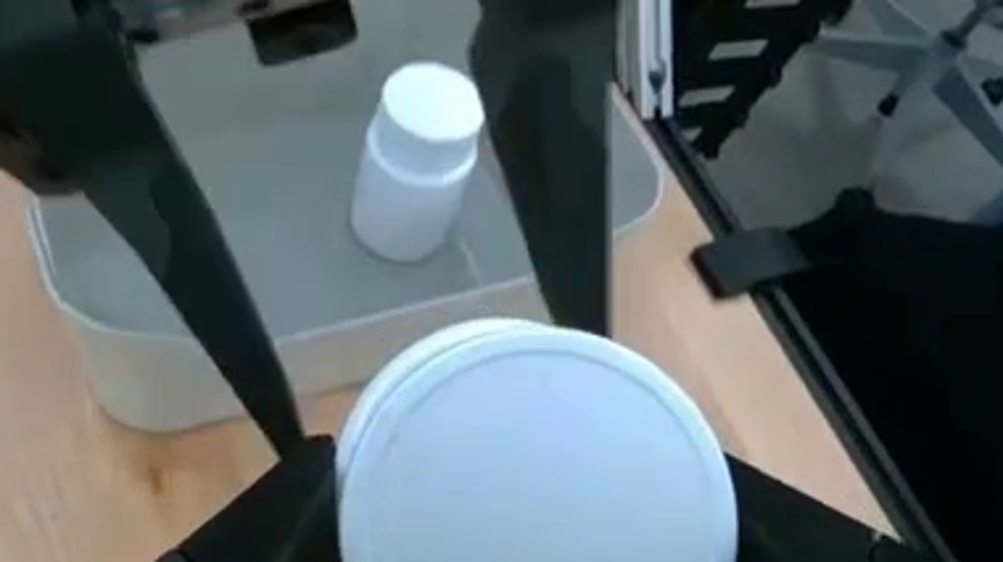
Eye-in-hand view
In a depth map coloured red for near and blue for far, would the bottle at pixel (428,122) be bluer than the white cap at pixel (534,470)? Answer: yes
If you cropped rows off the top of the photo one at a time, which of the bottle at pixel (428,122) or the white cap at pixel (534,470) would disappear first? Answer: the bottle
Suppose the bottle at pixel (428,122) and the white cap at pixel (534,470) traded spots. Would the bottle at pixel (428,122) then be farther from the camera than the white cap at pixel (534,470)? Answer: no
